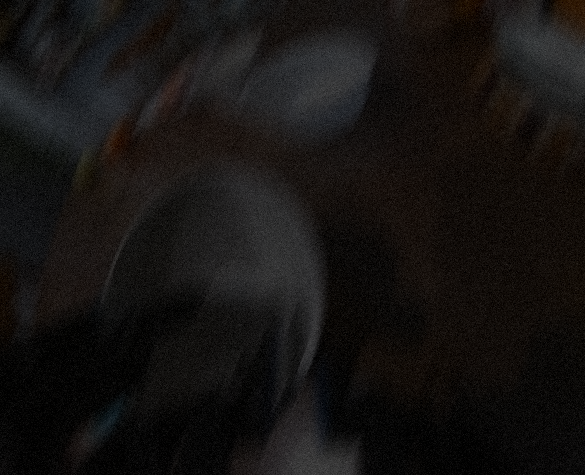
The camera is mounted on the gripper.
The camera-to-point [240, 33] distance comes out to 463 millimetres.
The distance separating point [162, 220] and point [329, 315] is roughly 120 millimetres.
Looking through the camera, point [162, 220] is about 161 millimetres away.
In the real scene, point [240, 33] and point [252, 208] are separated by 536 millimetres, point to point.
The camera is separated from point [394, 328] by 142 millimetres.
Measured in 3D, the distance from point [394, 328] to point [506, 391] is 79 millimetres.
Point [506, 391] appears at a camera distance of 98 millimetres.
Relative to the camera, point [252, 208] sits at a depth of 145 millimetres.
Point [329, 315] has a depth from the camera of 161 millimetres.
